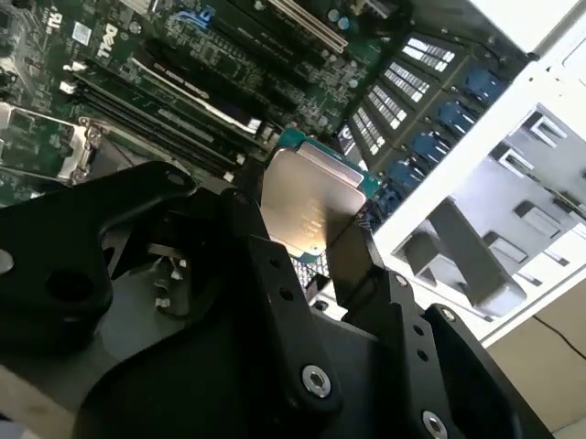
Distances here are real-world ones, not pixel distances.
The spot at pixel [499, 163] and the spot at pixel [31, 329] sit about 40 centimeters from each other.
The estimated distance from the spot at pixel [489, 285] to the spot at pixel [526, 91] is 17 centimeters.
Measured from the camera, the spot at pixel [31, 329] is 6 centimeters away.
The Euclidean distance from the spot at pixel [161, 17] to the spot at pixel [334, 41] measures 13 centimeters.
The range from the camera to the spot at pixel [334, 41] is 27 centimeters.
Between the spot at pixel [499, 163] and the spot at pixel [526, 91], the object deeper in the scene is the spot at pixel [499, 163].
